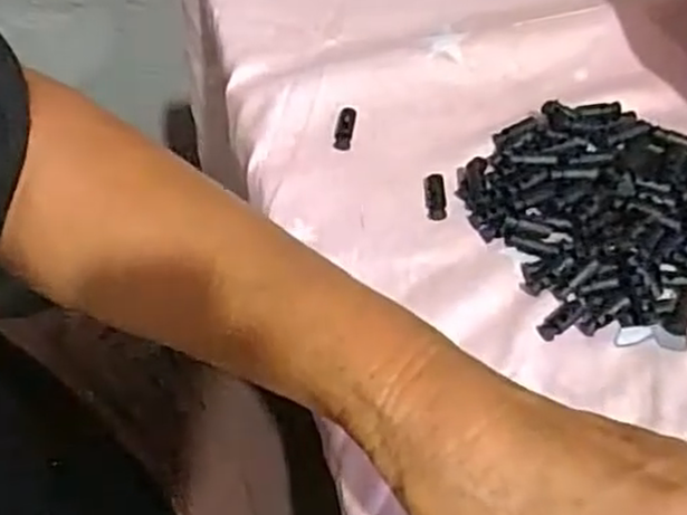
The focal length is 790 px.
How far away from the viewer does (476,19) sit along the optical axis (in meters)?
0.49

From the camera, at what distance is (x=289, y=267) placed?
10.85 inches

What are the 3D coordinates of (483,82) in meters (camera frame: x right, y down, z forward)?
(0.080, -0.101, 0.459)

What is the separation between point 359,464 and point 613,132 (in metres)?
0.23

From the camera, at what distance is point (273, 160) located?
433 mm

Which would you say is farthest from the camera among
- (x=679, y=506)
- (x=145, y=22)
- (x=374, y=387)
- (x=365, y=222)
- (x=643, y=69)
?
(x=145, y=22)

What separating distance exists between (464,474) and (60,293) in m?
0.17

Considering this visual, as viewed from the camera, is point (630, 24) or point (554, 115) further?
point (630, 24)

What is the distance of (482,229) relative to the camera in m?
0.41

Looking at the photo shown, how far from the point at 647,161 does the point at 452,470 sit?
10.10 inches

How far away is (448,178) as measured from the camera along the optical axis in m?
0.42

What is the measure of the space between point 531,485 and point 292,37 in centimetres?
33.5

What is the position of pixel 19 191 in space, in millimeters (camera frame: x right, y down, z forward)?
(-121, -25, 293)

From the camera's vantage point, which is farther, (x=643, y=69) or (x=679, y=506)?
(x=643, y=69)

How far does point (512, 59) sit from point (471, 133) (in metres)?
0.06

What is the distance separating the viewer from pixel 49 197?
29.3 cm

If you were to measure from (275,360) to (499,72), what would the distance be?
0.889 feet

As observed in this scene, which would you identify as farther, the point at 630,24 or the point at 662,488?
the point at 630,24

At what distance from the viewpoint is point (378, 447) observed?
0.786 feet

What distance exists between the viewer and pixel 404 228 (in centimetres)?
41.1

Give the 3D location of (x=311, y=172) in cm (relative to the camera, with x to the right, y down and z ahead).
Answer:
(-1.8, -4.6, 42.9)

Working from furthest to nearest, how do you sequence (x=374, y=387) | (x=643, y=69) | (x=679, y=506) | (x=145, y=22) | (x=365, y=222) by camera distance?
(x=145, y=22) > (x=643, y=69) > (x=365, y=222) > (x=374, y=387) > (x=679, y=506)

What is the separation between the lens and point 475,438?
226mm
